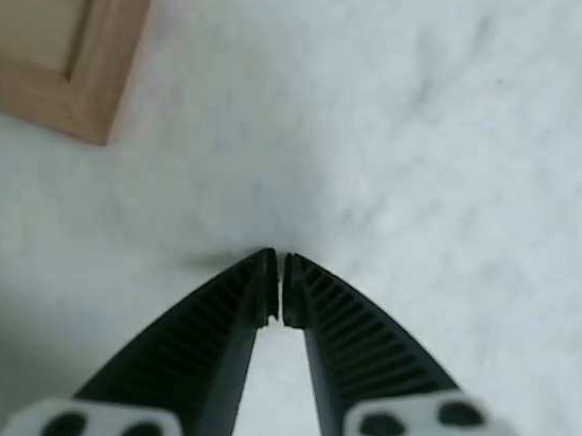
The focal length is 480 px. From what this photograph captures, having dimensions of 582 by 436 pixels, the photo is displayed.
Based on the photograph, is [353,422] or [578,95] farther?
[578,95]

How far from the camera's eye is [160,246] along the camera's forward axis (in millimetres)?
117

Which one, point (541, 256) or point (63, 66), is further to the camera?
point (541, 256)

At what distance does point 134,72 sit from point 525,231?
10.0cm

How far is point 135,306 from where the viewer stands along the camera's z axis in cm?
12.2

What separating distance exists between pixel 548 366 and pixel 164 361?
0.346 ft

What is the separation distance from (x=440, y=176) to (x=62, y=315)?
99 mm

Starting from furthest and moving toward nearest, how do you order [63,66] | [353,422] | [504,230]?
[504,230], [63,66], [353,422]

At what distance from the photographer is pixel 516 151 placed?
115 mm

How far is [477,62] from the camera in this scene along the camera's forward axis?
0.354ft

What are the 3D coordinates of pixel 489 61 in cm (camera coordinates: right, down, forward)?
(4.5, -3.5, 10.8)

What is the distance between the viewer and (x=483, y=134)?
0.371ft

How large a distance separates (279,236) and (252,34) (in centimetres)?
4.7

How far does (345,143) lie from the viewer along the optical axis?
0.112 metres

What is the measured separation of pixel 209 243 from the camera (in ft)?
0.386

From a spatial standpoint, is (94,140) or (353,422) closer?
(353,422)

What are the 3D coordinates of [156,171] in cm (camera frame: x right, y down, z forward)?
(-3.1, -1.1, 11.1)

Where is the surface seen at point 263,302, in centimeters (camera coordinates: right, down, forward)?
(-0.6, 1.9, 11.0)

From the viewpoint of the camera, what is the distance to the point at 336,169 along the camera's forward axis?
114mm

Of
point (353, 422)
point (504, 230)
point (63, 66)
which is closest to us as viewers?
point (353, 422)

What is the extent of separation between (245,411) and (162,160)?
0.237 ft

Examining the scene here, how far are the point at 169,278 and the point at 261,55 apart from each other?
5.8 centimetres

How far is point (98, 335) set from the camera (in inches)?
4.87
